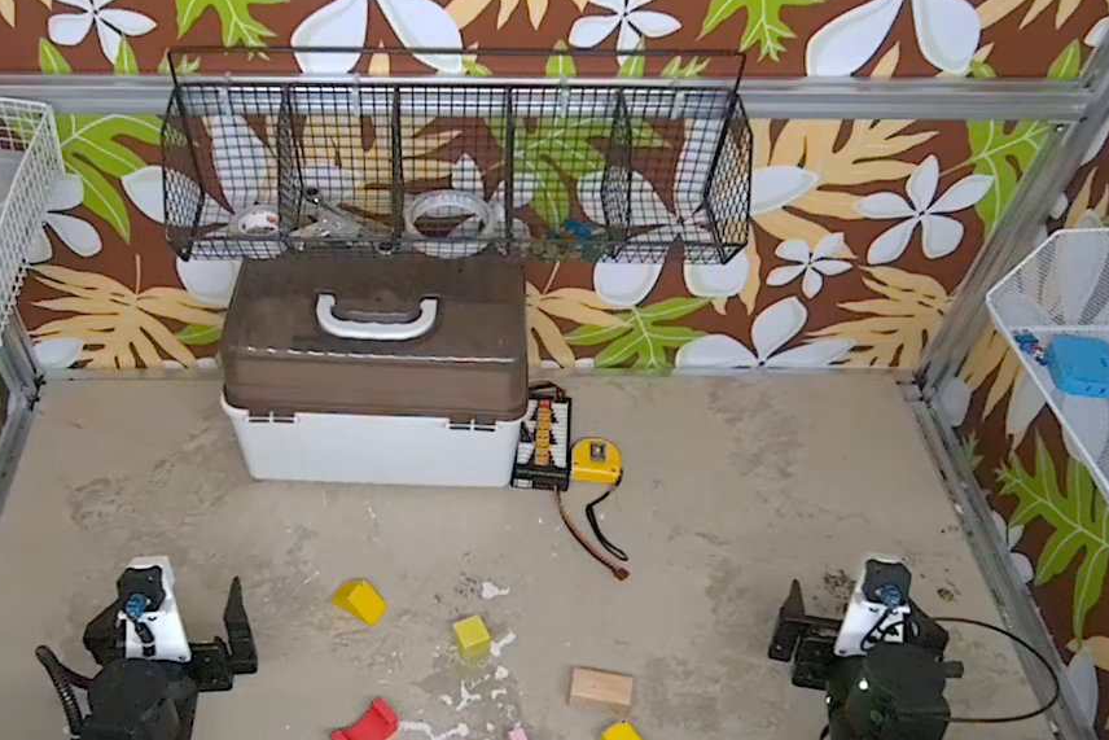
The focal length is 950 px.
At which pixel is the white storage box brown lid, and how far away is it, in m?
(363, 370), 0.960 m
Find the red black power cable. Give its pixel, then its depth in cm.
(610, 550), 105.6 cm
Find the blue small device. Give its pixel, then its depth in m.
(1091, 366), 0.875 m
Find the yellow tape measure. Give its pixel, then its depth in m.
(600, 462), 1.111 m
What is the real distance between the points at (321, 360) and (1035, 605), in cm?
84.5
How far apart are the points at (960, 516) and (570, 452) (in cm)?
46.8
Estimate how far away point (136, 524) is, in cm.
108.7
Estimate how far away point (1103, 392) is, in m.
0.859
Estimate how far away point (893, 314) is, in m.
1.195
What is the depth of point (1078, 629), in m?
1.003
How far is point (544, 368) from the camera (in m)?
1.268
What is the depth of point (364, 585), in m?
1.008
